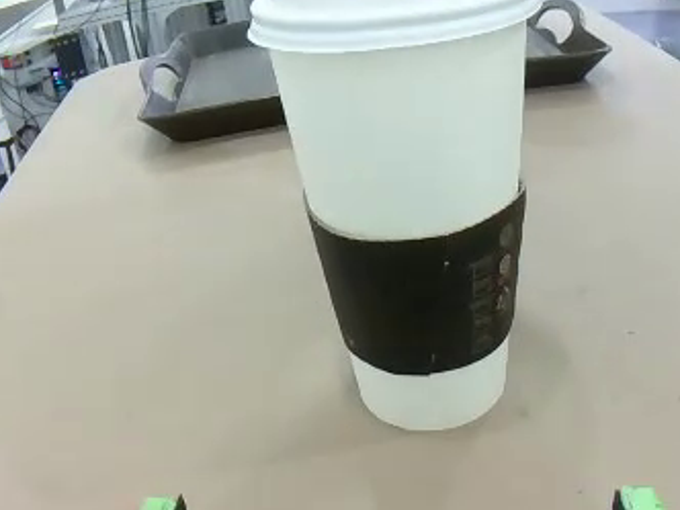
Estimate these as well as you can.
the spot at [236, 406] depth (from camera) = 305 mm
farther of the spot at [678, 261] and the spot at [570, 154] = the spot at [570, 154]
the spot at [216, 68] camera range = 745 mm
